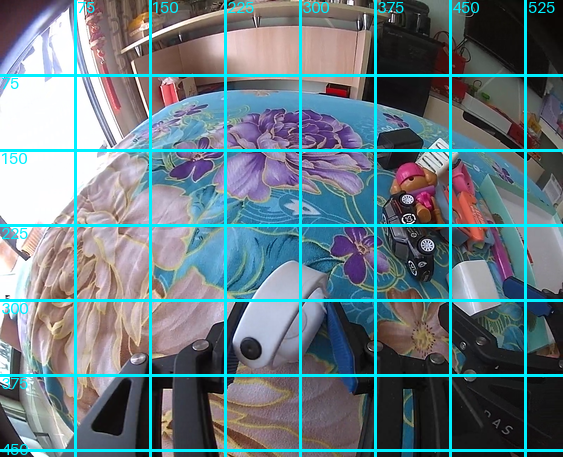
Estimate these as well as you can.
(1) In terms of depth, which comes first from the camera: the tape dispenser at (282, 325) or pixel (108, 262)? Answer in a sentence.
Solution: From the camera's viewpoint, the closer of the tape dispenser at (282, 325) and pixel (108, 262) is the tape dispenser at (282, 325).
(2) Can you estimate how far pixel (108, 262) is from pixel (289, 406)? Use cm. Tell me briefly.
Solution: Pixel (289, 406) and pixel (108, 262) are 18.7 centimeters apart.
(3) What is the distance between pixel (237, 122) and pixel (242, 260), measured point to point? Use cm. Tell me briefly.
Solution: As the crow flies, pixel (237, 122) to pixel (242, 260) is 23.1 centimeters.
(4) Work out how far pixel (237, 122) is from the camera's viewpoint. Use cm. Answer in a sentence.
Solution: Relative to the camera, pixel (237, 122) sits at a depth of 27.0 centimeters.
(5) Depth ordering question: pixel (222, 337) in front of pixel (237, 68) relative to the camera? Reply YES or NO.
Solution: YES.
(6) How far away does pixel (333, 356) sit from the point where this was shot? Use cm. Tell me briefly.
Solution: The depth of pixel (333, 356) is 11.2 centimeters.
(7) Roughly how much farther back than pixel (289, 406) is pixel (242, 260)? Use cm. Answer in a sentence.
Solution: From the viewpoint, pixel (242, 260) is farther than pixel (289, 406) by approximately 5.2 centimeters.
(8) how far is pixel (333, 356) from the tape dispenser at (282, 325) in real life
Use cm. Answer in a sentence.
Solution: The straight-line distance between the tape dispenser at (282, 325) and pixel (333, 356) is 5.6 centimeters.
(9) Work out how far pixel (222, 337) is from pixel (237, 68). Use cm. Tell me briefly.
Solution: Pixel (222, 337) and pixel (237, 68) are 158.6 centimeters apart.
